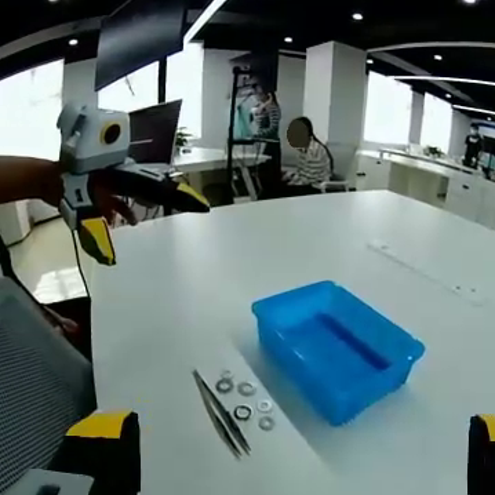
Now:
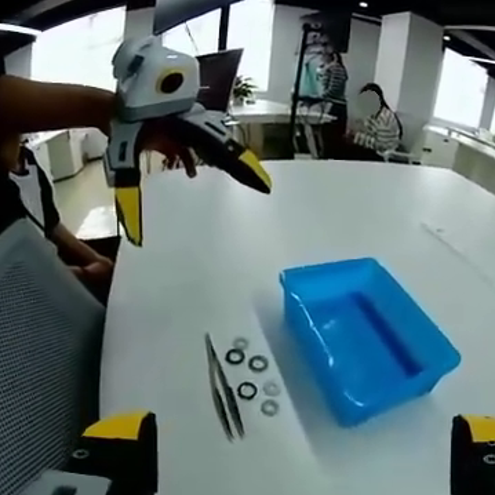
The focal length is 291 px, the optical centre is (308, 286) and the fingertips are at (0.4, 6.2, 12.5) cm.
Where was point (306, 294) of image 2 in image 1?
[277, 320]
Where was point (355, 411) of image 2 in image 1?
[341, 408]
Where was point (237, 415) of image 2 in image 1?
[240, 434]
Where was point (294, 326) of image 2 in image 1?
[271, 349]
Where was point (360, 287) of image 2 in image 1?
[323, 308]
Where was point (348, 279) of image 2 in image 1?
[311, 302]
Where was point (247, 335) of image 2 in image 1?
[231, 366]
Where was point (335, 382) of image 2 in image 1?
[319, 387]
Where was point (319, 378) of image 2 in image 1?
[303, 389]
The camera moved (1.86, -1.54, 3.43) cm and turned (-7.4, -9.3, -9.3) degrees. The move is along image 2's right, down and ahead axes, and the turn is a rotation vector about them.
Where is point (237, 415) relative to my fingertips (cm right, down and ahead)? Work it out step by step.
Match in image 1: (240, 434)
Lens distortion: too large to triangulate
Depth by eye ~ 22.8 cm
Right of the camera ~ -6.1 cm
Down from the camera ~ 11.0 cm
Offset = (right, down, depth) - fingertips = (-6.1, 11.0, 22.8) - (0.4, 6.2, 12.5) = (-6.5, 4.8, 10.3) cm
Would closing now pinch that exact spot? no
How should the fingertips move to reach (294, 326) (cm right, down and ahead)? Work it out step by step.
Match in image 1: (271, 349)
Lens distortion: too large to triangulate
Depth by eye ~ 30.0 cm
Right of the camera = (x - centre x) * depth / focal length = (294 - 308) * 30.0 / 291 = -1.4 cm
Down from the camera = (y - centre y) * depth / focal length = (326 - 286) * 30.0 / 291 = 4.1 cm
Offset = (right, down, depth) - fingertips = (-1.4, 4.1, 30.0) - (0.4, 6.2, 12.5) = (-1.8, -2.1, 17.5) cm
Would closing now pinch that exact spot? no
